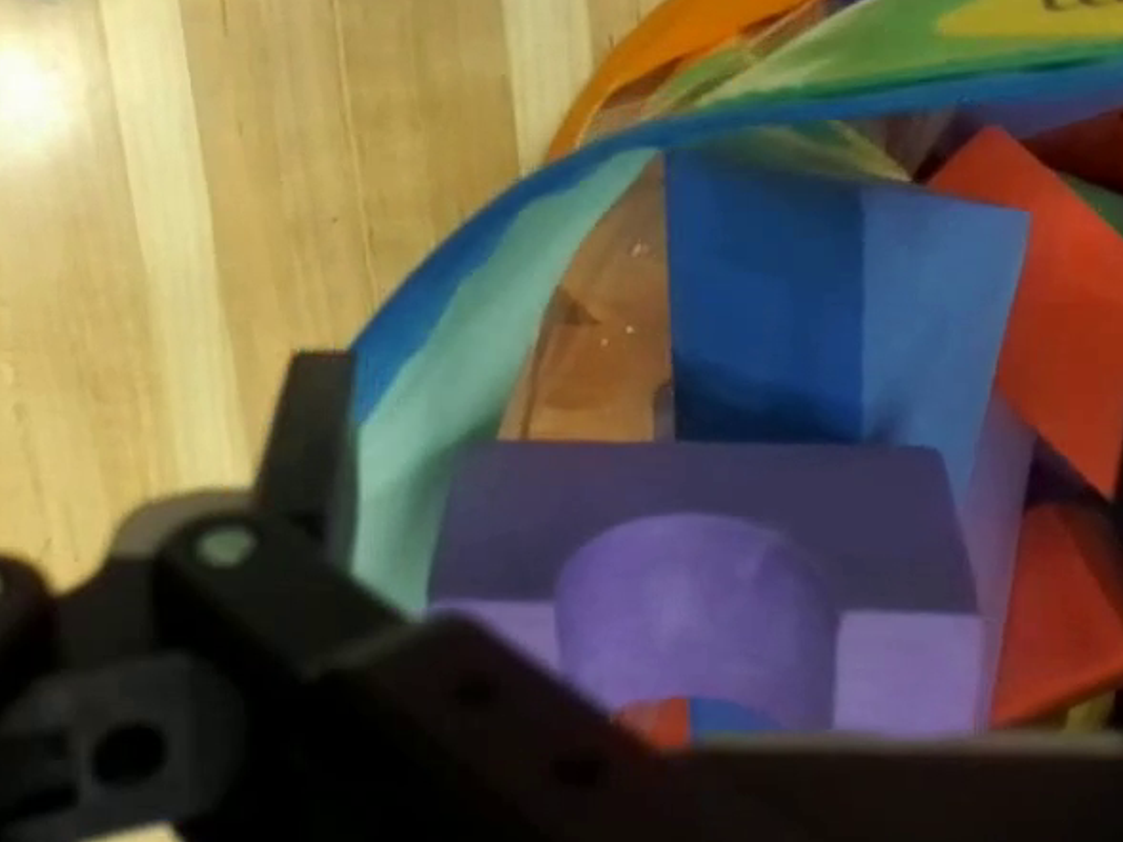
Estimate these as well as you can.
Across, is the purple block at [738, 574] bigger than 8.6 cm?
Answer: No.
Distance of the purple block at [738, 574] from the lens?
Answer: 21.0 cm.
Check the length of the purple block at [738, 574].
Answer: 7.6 cm.
what is distance of the orange block at [1102, 326] to the camera
Answer: 26.5 cm.
